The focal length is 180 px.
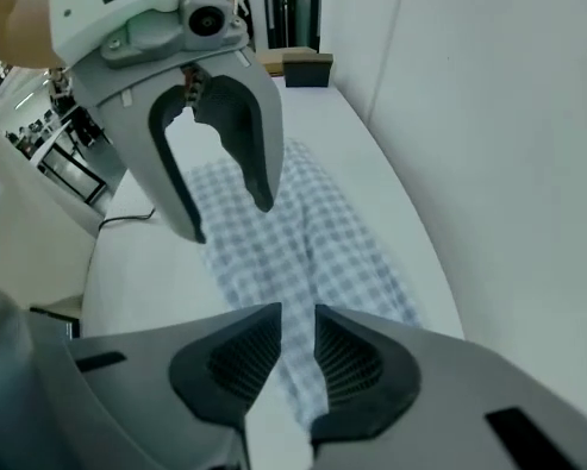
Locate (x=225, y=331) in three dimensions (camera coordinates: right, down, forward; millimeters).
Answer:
(-30, 44, 74)

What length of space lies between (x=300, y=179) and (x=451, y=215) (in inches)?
11.99

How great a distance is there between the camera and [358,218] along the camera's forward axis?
261 millimetres

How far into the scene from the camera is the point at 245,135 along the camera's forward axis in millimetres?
109

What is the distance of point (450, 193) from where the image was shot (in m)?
0.269

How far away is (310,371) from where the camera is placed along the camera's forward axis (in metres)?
0.172

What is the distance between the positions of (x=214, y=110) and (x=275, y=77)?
0.653m

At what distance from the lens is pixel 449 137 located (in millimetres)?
228

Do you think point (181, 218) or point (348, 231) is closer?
point (181, 218)

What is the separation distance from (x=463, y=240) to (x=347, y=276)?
26.4 centimetres

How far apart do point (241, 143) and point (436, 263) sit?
298 mm

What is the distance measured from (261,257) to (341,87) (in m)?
0.639

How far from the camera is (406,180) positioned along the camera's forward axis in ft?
1.232

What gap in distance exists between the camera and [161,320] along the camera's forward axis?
0.202 metres

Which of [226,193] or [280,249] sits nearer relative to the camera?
[280,249]

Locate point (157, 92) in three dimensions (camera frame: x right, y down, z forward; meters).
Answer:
(-0.072, -0.072, 0.064)

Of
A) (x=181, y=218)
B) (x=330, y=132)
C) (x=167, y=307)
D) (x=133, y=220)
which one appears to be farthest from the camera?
(x=330, y=132)

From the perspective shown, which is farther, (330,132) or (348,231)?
(330,132)

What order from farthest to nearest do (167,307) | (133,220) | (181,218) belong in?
(133,220)
(167,307)
(181,218)

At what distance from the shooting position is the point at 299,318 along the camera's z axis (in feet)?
0.638

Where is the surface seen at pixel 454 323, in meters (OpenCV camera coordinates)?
(0.222, 0.129, 0.189)

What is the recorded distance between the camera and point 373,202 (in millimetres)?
274

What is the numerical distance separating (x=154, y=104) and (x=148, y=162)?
1.22 inches
